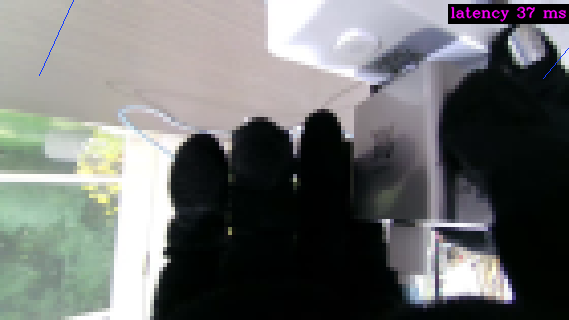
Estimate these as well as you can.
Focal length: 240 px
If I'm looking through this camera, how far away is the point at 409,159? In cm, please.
8.2cm.
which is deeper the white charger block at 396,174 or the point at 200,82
The point at 200,82.
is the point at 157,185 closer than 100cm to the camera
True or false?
True.
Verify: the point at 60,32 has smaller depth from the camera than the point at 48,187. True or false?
True.
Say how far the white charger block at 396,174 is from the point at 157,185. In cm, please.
45.4cm.
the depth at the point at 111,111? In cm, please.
27.7cm.
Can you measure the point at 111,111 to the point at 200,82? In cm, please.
15.6cm.
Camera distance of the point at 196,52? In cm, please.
15.5cm.
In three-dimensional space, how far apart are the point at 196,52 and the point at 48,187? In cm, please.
37.6cm.
